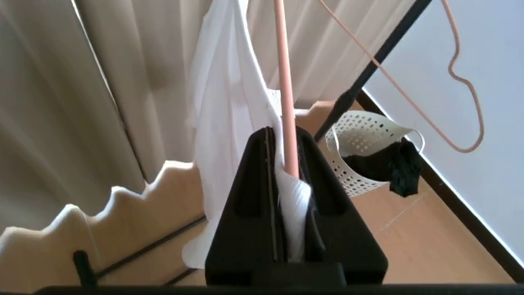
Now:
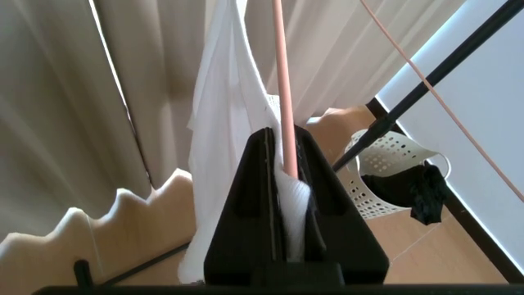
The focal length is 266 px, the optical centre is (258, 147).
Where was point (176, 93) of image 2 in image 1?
[157, 84]
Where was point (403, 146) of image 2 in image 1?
[381, 125]
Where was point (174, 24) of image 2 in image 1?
[152, 20]
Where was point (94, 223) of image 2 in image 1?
[91, 220]
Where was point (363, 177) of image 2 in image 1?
[346, 157]
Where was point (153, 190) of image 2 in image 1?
[147, 184]
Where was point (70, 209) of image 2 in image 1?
[66, 206]
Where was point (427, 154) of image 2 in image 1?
[403, 131]
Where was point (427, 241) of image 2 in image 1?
[409, 213]
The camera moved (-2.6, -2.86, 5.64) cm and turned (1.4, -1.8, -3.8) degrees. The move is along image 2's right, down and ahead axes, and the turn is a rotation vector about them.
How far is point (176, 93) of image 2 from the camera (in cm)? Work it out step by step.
Match in image 1: (157, 84)
Lens distortion: small
With the camera's turn undone = (157, 84) rotated by (-1.4, 1.8, 3.8) degrees = (171, 85)
Parallax in y = 85 - 93 = -8 px, too small to triangulate
Estimated depth ~ 69.1 cm
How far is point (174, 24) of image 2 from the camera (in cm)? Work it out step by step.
Match in image 1: (152, 20)
Lens distortion: small
With the camera's turn undone = (152, 20) rotated by (-1.4, 1.8, 3.8) degrees = (171, 23)
Parallax in x = 171 - 174 = -3 px, too small to triangulate
Estimated depth ~ 51.4 cm
